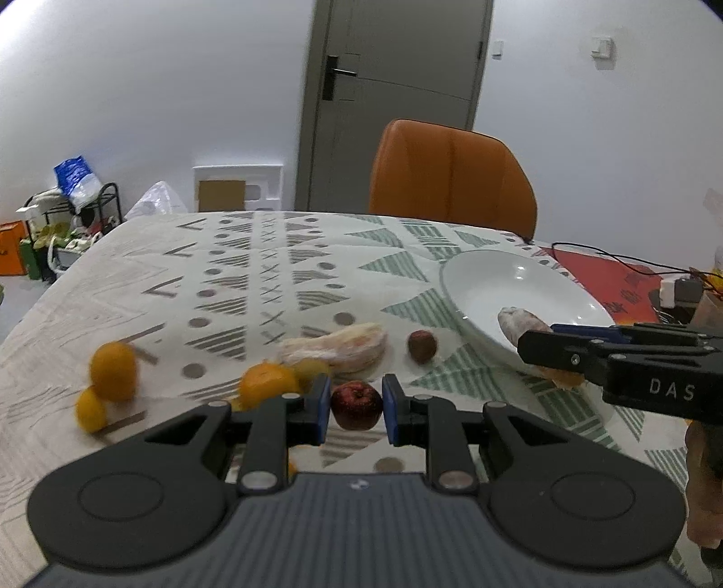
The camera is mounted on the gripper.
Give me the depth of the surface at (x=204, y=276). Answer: 324 millimetres
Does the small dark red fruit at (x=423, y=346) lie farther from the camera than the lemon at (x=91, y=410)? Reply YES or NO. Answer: YES
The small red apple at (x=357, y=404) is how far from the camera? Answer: 126 millimetres
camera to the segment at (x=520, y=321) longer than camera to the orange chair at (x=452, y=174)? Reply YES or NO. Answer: NO
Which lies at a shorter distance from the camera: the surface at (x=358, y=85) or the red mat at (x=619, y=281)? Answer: the red mat at (x=619, y=281)
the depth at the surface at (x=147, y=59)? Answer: 1075 millimetres
